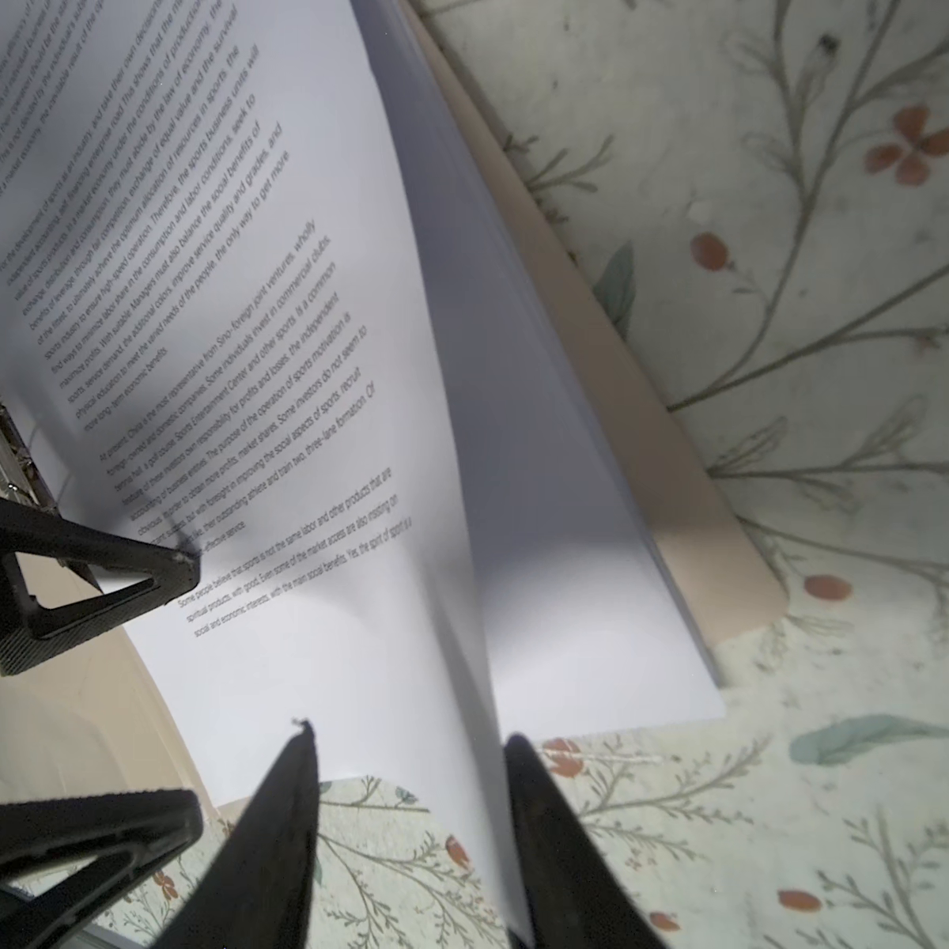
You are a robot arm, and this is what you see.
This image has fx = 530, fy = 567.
* **side offset from the fingertips to the page near (x=597, y=663):** 5.1 centimeters to the right
* **the page near (x=597, y=663) camera distance:** 14.0 centimeters
